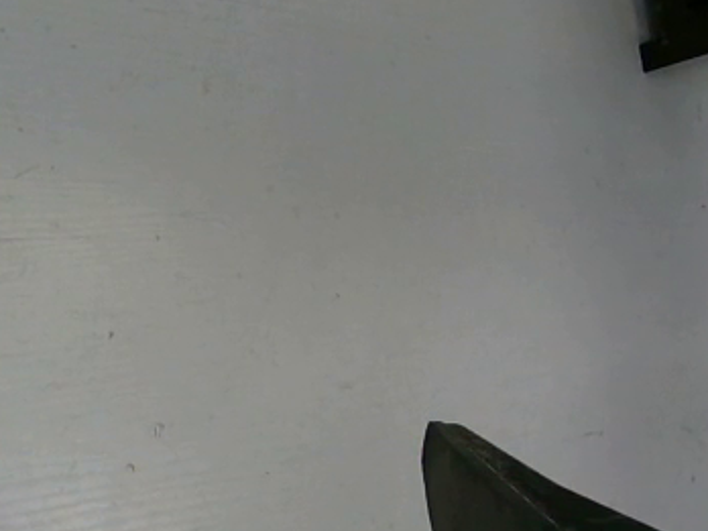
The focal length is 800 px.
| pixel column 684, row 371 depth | 59.5cm. |
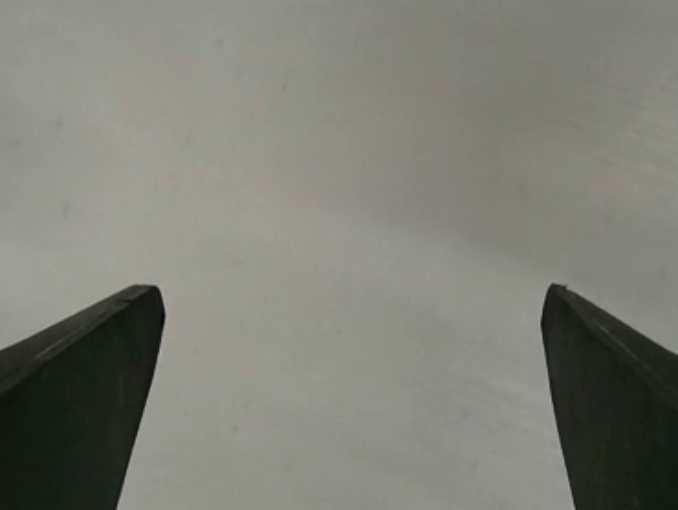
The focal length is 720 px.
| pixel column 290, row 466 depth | 32.8cm. |
